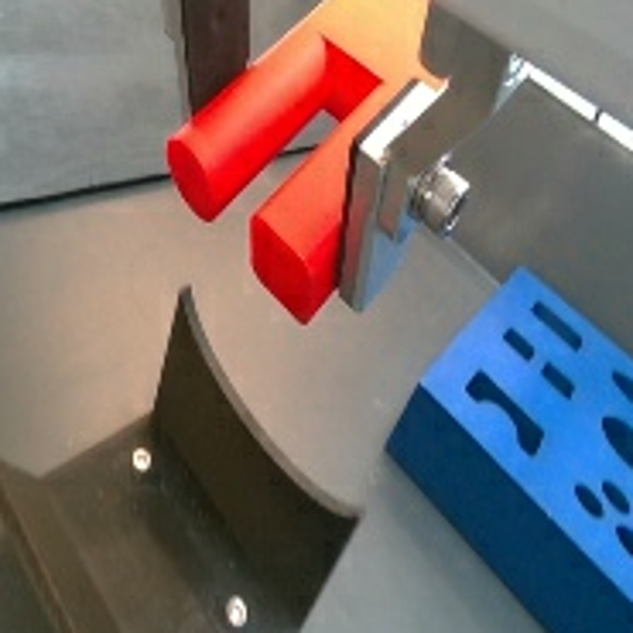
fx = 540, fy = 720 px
Q: I want to know how far pixel (210,282) is from pixel (532,350). Give it in centimeters. A rough figure will do.
A: Straight line: 25 cm.
Q: Pixel (371,155) or pixel (1,193), which one's closer?
A: Pixel (371,155), by the look of it.
Q: Which object lies further away from the lens, pixel (532,350) or pixel (597,11)?
A: It would be pixel (532,350).
Q: I want the one farther from the camera, pixel (316,237) or pixel (268,384).
A: I think pixel (268,384).
Q: How far away from the viewer does pixel (210,282) sit? Give it in centimeters. A rough figure will do.
A: It's about 40 cm away.
Q: distance from pixel (371,155) to pixel (1,193)? Give it in centimeters. A rough figure will do.
A: 33 cm
